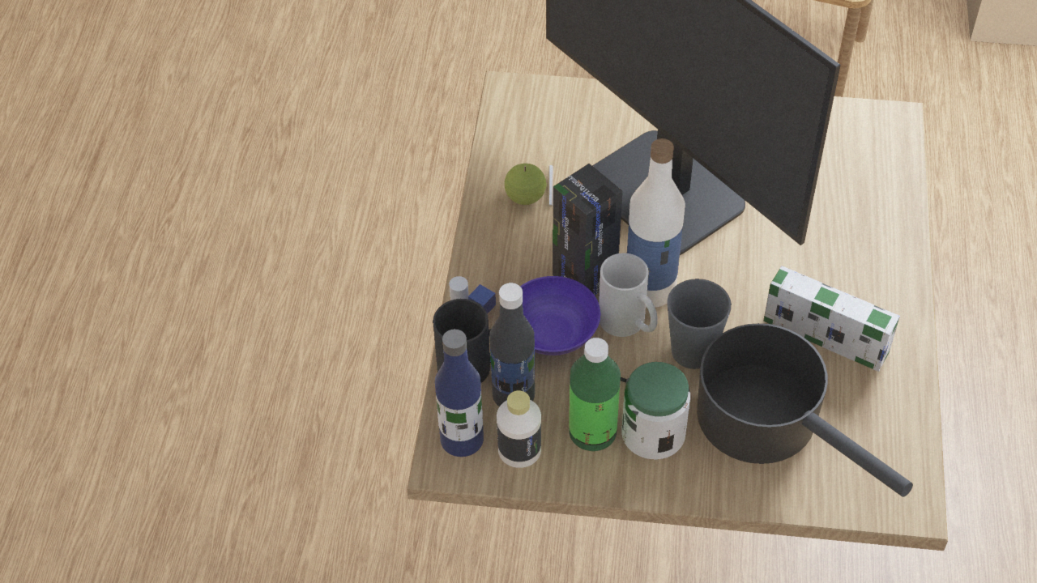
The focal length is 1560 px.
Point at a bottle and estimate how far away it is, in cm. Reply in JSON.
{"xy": [658, 223], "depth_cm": 214.0}
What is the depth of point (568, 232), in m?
2.21
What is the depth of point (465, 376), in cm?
200.9
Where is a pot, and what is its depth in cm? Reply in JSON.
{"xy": [772, 393], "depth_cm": 218.5}
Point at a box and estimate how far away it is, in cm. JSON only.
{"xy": [830, 318], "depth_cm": 218.3}
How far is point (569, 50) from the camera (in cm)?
241.6
